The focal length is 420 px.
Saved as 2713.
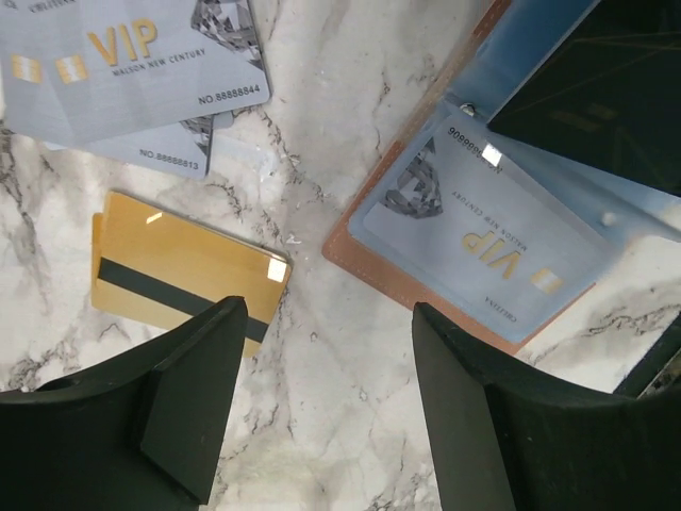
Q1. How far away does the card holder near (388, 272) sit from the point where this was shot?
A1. 188 millimetres.

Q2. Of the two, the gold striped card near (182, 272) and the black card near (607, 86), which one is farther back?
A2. The gold striped card.

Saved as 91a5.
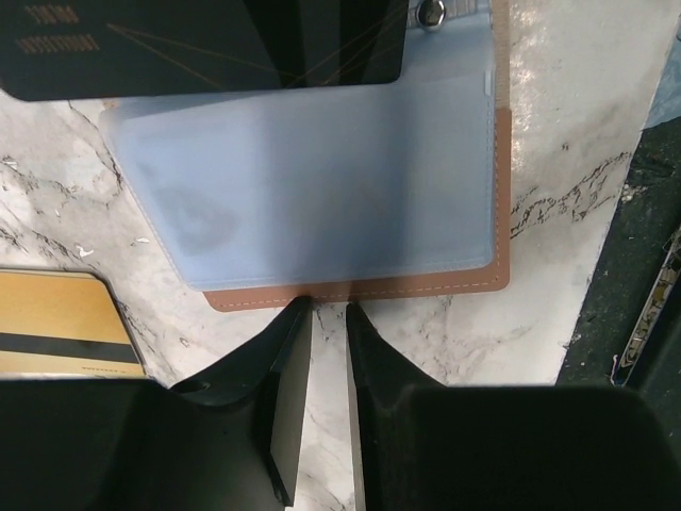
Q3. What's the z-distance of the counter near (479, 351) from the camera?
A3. 156 millimetres.

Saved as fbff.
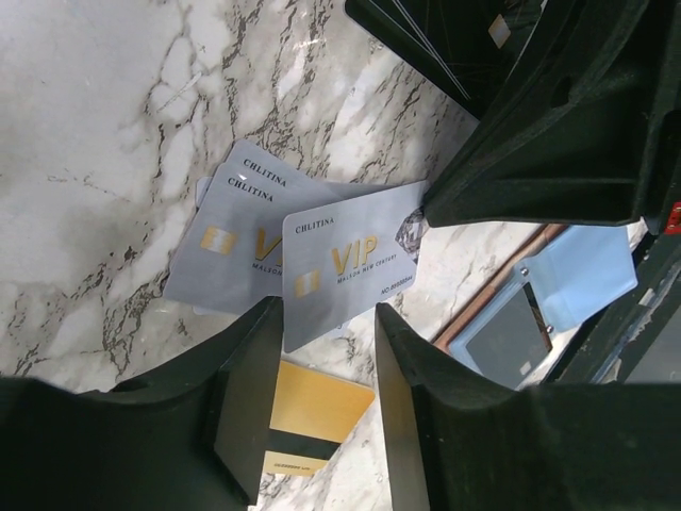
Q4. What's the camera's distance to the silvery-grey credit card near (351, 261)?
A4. 176 millimetres.

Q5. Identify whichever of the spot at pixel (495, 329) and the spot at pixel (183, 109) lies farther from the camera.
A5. The spot at pixel (495, 329).

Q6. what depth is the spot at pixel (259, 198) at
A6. 150 millimetres.

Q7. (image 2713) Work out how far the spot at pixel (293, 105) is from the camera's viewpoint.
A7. 162 millimetres.

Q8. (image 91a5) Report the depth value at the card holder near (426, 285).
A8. 138 millimetres.

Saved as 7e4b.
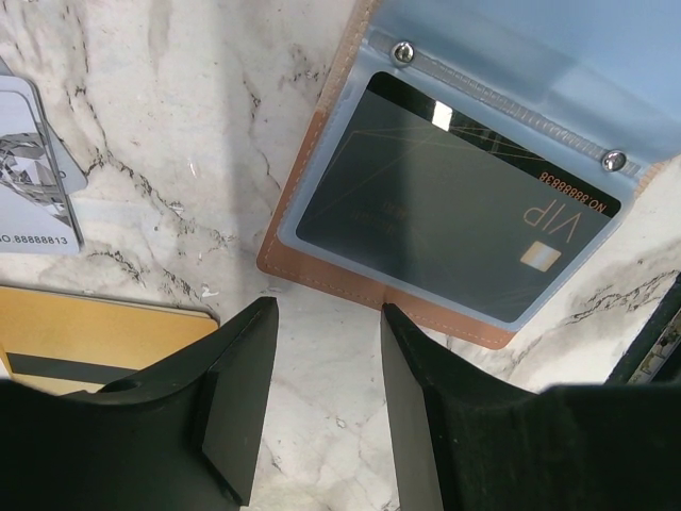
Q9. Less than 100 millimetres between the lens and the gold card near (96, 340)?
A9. No.

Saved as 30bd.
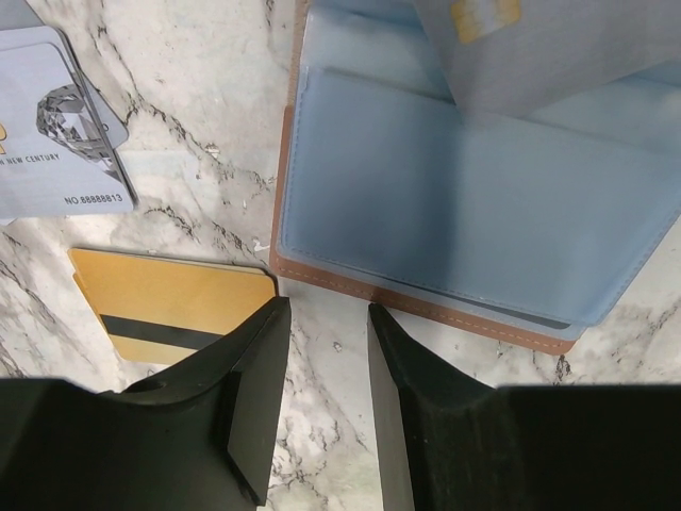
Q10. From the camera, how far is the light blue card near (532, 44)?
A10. 80 millimetres.

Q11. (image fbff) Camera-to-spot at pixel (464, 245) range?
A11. 219 millimetres.

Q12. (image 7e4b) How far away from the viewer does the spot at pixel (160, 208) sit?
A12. 138 millimetres.

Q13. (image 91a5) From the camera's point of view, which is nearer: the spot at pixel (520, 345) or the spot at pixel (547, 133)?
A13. The spot at pixel (547, 133).

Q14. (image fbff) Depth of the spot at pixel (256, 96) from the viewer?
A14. 138 millimetres.

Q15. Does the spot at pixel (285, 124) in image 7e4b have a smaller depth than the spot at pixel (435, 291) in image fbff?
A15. Yes.

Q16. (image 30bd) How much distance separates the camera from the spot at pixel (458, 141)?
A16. 100 millimetres.

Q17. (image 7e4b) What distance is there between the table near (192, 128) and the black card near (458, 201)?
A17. 82 millimetres.

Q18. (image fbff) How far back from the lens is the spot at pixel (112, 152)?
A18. 125 millimetres.

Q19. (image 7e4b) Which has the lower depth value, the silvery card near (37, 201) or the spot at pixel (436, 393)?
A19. The spot at pixel (436, 393).

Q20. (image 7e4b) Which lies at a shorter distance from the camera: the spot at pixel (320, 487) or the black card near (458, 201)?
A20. The black card near (458, 201).

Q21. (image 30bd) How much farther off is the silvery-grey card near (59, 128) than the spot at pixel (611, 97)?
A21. 42 millimetres.

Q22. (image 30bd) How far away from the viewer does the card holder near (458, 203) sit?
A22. 109 millimetres.

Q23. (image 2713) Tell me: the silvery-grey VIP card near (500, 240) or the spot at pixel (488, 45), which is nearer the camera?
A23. The spot at pixel (488, 45).

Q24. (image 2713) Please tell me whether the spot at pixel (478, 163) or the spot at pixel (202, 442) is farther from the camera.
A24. The spot at pixel (478, 163).

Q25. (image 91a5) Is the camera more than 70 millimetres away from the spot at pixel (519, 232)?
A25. Yes.

